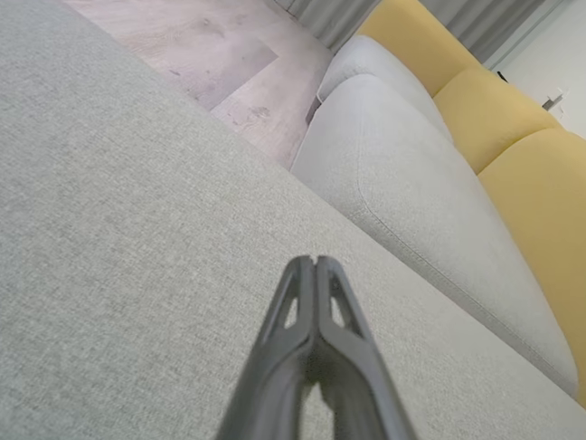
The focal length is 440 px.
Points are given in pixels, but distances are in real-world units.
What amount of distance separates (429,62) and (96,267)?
2.759 metres

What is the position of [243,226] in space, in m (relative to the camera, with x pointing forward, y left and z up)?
(0.280, 0.031, -0.004)

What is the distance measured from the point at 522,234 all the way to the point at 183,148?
3.737 feet

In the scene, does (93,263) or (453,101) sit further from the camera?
(453,101)

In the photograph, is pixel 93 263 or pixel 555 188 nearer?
pixel 93 263

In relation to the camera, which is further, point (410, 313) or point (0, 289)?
point (410, 313)

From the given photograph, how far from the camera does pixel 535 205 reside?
1230 millimetres

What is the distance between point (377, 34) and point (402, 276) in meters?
2.563

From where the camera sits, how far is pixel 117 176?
0.237m

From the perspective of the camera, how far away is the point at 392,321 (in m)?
0.313

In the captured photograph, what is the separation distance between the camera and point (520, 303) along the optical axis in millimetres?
711

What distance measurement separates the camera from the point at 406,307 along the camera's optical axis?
34.9 cm

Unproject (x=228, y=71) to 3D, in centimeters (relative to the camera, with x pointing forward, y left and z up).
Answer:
(163.8, 23.4, 54.3)

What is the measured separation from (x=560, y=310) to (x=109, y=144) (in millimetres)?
974

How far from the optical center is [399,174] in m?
0.743

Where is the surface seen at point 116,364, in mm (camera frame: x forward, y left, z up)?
(164, 65, -54)

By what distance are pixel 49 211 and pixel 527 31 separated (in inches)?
142.63

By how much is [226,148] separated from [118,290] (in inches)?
7.71

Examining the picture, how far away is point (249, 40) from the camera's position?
6.909ft

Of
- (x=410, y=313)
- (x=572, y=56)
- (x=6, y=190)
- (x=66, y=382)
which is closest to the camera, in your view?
(x=66, y=382)

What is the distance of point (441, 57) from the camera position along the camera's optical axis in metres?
2.591

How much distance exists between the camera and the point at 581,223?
104.2cm

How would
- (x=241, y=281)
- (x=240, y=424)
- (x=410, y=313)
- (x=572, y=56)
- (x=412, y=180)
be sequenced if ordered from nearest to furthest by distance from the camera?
1. (x=240, y=424)
2. (x=241, y=281)
3. (x=410, y=313)
4. (x=412, y=180)
5. (x=572, y=56)
